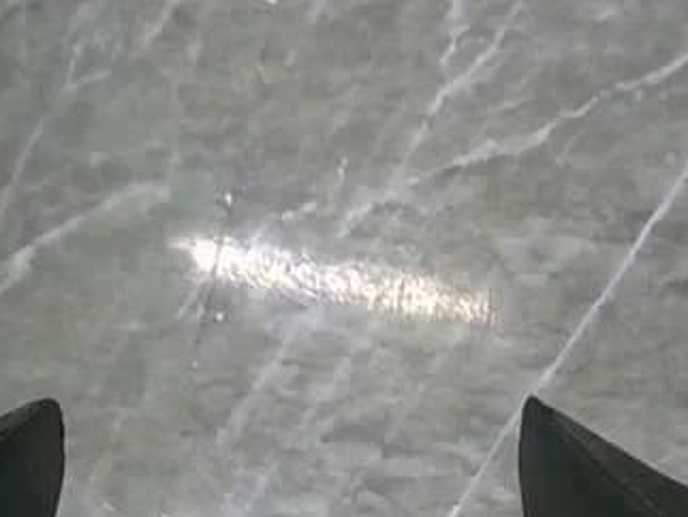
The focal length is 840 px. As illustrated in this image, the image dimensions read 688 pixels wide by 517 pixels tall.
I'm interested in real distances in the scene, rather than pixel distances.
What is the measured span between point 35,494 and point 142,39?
13.63 inches

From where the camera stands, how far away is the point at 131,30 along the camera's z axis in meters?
0.442

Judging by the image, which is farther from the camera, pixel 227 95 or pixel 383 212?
pixel 227 95

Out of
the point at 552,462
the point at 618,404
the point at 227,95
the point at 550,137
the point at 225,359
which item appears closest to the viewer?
the point at 552,462

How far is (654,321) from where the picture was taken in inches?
13.30

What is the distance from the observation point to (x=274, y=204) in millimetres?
398

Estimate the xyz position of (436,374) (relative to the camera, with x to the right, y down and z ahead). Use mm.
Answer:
(40, 50, 360)

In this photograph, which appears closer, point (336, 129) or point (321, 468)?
point (321, 468)

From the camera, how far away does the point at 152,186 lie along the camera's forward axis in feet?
1.380

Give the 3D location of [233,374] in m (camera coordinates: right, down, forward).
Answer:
(-0.051, 0.054, 0.388)

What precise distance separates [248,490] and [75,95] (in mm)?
226

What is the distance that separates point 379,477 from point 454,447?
35 mm

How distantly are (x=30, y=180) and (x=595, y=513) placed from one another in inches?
15.73

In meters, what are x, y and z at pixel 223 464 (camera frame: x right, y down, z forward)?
(-0.056, 0.095, 0.381)

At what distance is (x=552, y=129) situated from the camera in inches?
14.37

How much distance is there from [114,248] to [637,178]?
0.247 m

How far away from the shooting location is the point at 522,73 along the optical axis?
37.4 centimetres

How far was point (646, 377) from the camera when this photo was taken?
334 millimetres

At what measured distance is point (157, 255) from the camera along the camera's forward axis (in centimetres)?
41.2

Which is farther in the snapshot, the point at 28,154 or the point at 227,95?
the point at 28,154

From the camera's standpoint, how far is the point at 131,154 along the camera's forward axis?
428 mm

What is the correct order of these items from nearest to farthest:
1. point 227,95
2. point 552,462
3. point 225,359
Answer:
1. point 552,462
2. point 225,359
3. point 227,95
